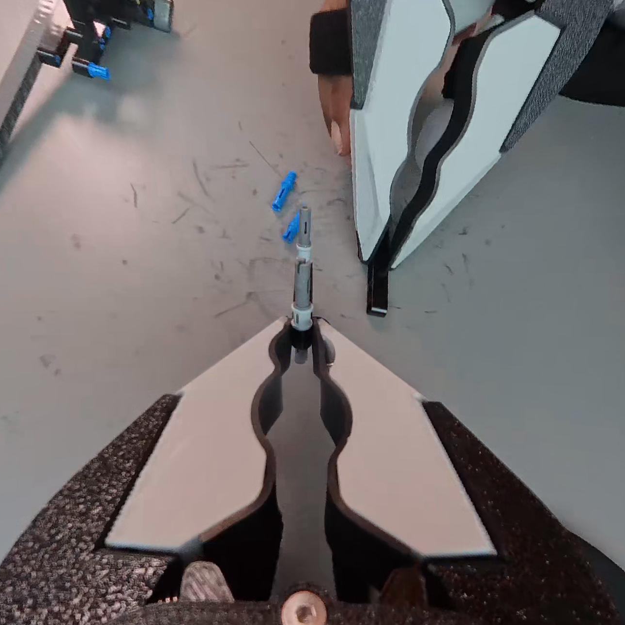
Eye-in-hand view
Which of these is closer to the viewer: the scratched grey bench seen at (139, 301) or the point at (147, 508)? Answer: the point at (147, 508)
the camera and the point at (199, 533) less than 5 in apart? Answer: yes
depth from camera for the point at (132, 340)
I need it in inches. Answer: about 6.4 in
Is the point at (455, 434) at a shallower depth than the point at (293, 468)? Answer: yes
Using depth, how far is the scratched grey bench seen at (139, 301) from the point at (309, 455) (inches)? Answer: about 3.9 in
Depth reading at the point at (392, 137) (inches)? Answer: about 6.6 in
